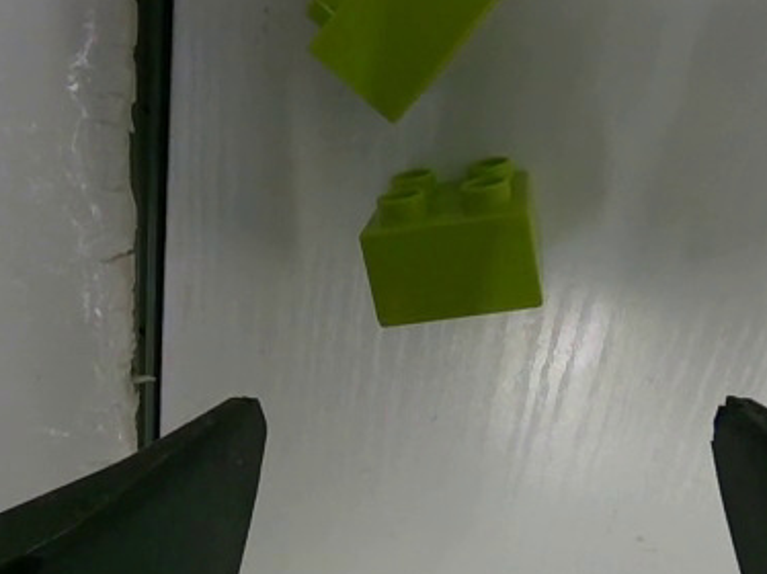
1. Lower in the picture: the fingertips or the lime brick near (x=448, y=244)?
the fingertips
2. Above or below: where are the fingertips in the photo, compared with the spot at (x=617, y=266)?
below
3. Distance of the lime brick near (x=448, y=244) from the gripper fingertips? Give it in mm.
33mm
